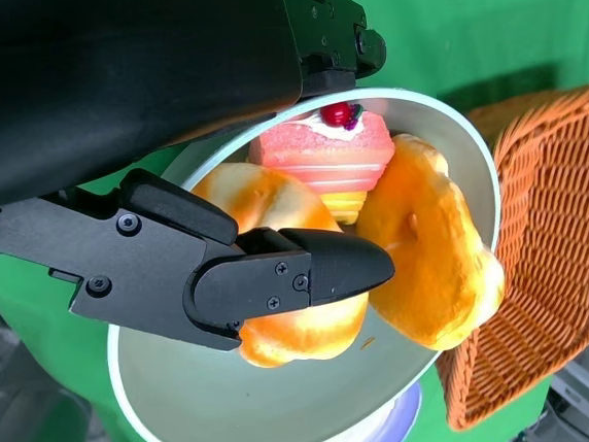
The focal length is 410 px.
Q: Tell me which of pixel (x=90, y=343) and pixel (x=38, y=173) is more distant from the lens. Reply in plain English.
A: Pixel (x=90, y=343) sits farther back.
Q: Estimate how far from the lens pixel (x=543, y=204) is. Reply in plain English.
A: I'd say 36 centimeters.
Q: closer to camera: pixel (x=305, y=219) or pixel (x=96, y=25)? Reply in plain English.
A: Pixel (x=96, y=25), it seems.
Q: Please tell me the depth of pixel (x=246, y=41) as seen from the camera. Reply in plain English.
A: About 9 centimeters from the camera.
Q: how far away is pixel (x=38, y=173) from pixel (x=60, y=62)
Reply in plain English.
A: I'd say 2 centimeters.
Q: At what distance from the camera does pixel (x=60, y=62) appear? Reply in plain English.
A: I'd say 6 centimeters.
